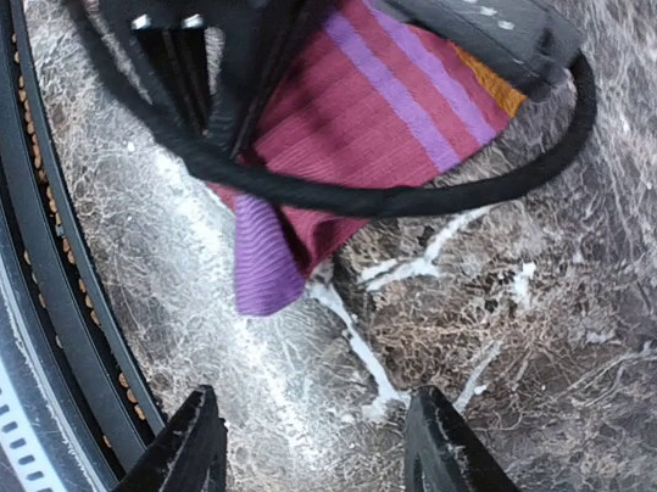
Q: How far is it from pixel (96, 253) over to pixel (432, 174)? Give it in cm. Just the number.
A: 15.5
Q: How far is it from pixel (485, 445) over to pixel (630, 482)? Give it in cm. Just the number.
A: 9.5
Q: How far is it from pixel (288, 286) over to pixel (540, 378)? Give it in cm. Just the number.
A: 11.8
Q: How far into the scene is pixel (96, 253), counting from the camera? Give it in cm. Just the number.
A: 17.8
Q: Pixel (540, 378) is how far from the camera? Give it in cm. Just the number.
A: 16.0
